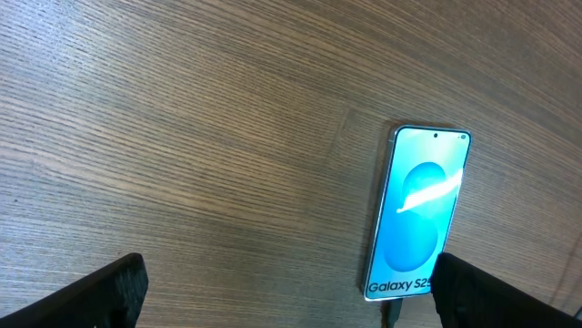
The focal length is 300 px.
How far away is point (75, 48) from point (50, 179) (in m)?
0.073

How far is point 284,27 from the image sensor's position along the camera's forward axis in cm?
17.9

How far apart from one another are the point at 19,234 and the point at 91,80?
0.098 m

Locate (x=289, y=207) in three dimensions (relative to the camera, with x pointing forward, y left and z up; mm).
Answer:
(210, 1, -30)

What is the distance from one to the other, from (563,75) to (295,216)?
0.261m

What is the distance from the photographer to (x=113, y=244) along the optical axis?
0.183m

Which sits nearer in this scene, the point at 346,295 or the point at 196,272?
the point at 196,272

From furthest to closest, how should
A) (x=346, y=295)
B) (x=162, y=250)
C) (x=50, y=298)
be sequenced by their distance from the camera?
(x=346, y=295), (x=162, y=250), (x=50, y=298)

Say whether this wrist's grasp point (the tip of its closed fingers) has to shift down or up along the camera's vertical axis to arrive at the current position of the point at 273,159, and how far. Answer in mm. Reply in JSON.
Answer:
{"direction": "up", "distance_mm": 37}

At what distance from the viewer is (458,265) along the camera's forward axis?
8.2cm

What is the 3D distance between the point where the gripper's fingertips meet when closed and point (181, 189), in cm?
11.5

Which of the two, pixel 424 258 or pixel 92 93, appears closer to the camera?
pixel 92 93

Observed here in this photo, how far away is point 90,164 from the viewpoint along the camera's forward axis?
0.168m

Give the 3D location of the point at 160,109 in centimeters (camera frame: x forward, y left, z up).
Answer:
(17.1, 7.6, 3.2)

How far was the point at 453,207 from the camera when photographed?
9.54 inches

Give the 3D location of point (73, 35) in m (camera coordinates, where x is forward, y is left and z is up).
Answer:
(0.151, 0.113, 0.067)

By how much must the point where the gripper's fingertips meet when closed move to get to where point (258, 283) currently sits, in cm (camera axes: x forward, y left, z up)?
(12.4, 2.4, -5.5)

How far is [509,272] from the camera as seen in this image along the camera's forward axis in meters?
0.299

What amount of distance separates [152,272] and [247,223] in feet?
0.230

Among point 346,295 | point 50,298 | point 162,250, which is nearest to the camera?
point 50,298

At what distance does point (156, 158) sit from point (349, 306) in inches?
7.65

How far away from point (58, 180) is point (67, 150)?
18 millimetres

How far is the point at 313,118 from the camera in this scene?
199mm

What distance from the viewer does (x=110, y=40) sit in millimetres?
156

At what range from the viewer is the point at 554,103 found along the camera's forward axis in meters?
0.257

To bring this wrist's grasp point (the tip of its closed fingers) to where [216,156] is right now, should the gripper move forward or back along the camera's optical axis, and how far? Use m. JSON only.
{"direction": "forward", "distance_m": 0.092}
